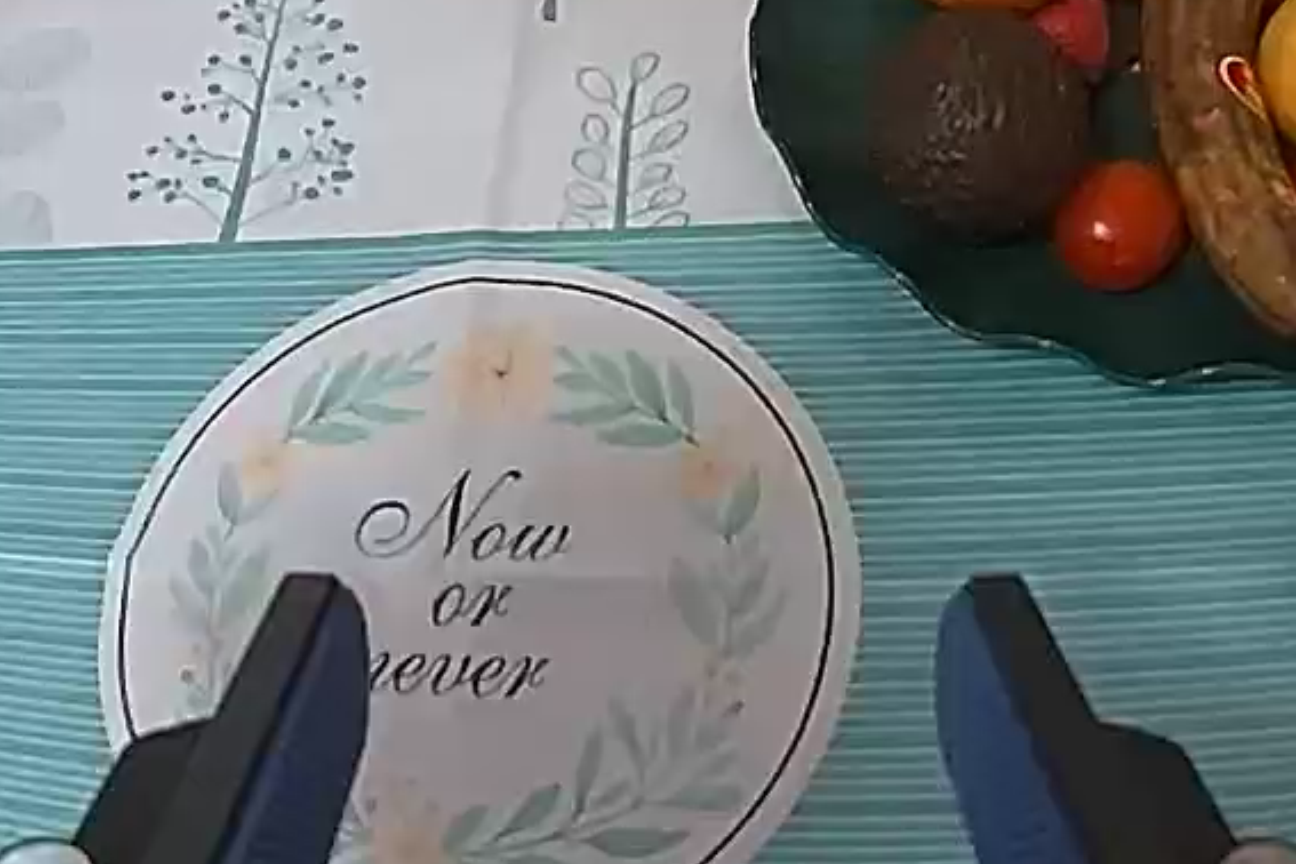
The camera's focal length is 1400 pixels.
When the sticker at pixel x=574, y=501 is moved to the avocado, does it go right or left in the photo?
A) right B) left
A) right
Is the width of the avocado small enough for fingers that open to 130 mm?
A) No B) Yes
B) Yes
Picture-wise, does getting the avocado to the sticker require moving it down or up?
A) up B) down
B) down
